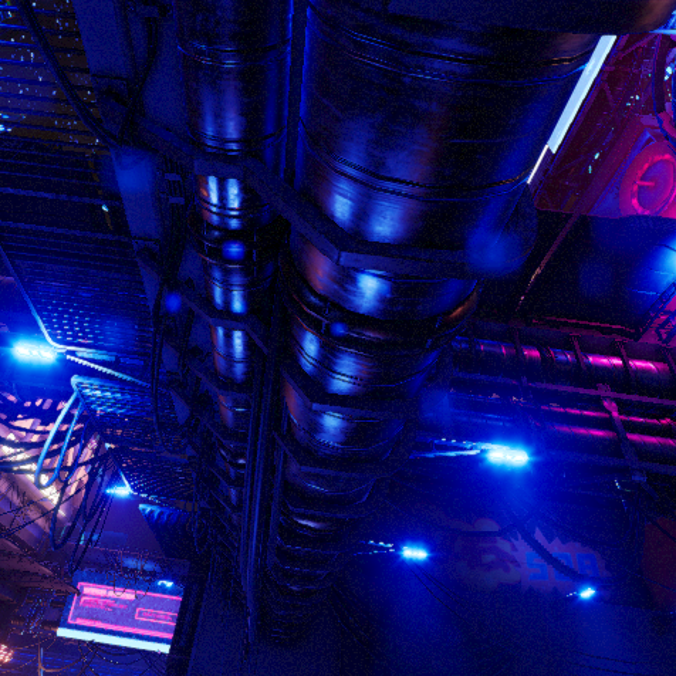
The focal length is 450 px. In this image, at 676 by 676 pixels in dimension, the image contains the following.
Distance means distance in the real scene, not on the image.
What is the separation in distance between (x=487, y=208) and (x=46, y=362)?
14.0m

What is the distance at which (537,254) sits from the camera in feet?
46.7

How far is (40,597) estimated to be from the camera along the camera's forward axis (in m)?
36.1

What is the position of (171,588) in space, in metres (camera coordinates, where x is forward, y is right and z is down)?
(36.59, -13.30, 19.53)

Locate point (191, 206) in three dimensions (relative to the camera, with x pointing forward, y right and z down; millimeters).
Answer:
(4373, -1498, -1335)

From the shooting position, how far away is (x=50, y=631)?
34.7 meters

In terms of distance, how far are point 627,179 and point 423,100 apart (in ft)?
95.9

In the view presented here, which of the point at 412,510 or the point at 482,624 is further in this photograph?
the point at 412,510

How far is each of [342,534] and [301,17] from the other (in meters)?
8.15

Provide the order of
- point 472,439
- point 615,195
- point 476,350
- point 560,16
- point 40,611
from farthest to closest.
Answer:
point 40,611
point 615,195
point 476,350
point 472,439
point 560,16

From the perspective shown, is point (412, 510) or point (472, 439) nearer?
point (472, 439)

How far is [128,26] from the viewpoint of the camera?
359 cm

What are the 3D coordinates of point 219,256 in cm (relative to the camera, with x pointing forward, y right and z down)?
(440, -120, -82)

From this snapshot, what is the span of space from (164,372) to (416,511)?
17.7m

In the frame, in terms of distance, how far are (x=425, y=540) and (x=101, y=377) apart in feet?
62.8

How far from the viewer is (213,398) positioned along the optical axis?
854cm

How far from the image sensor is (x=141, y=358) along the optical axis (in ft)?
26.3

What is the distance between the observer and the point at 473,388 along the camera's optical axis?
16.0 metres

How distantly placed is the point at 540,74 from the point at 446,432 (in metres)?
11.8

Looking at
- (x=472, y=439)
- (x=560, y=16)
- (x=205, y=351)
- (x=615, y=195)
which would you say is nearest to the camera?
(x=560, y=16)

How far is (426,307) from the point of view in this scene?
144 inches

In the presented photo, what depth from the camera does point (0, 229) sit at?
14.2 m

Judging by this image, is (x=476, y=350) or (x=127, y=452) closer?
(x=127, y=452)
